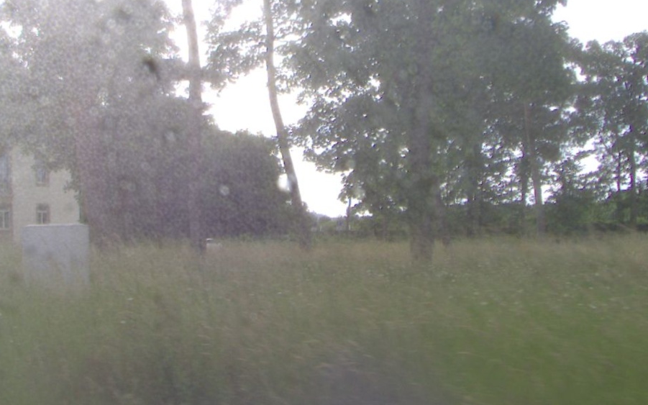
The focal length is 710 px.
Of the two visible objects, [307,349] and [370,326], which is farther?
[370,326]

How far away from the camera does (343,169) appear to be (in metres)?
19.9

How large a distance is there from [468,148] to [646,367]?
53.3 ft

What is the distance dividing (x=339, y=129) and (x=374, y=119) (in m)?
1.00

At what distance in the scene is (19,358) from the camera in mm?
5529

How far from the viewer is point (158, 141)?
26948mm

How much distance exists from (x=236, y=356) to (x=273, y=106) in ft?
101

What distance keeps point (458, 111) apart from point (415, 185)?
240 centimetres

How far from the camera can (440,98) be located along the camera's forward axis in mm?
20240

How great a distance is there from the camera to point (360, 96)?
18382 mm

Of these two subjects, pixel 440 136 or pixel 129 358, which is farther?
pixel 440 136

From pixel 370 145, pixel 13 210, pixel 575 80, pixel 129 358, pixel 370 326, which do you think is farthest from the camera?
pixel 13 210

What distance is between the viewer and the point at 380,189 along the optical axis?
71.0ft

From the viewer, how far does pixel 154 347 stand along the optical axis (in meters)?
4.31

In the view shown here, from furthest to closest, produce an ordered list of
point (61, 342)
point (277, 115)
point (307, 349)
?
point (277, 115)
point (61, 342)
point (307, 349)

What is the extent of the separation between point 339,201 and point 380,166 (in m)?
1.73

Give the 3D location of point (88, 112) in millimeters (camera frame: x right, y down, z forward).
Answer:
(-4234, -1572, 12384)

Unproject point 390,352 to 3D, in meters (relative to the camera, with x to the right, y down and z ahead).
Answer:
(0.37, 0.82, 4.04)

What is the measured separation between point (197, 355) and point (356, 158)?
1426cm

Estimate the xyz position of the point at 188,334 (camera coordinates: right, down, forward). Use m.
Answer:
(-0.90, 0.84, 4.59)

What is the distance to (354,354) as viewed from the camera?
162 inches

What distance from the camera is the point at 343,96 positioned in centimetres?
1926

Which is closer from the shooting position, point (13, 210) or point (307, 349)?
point (307, 349)
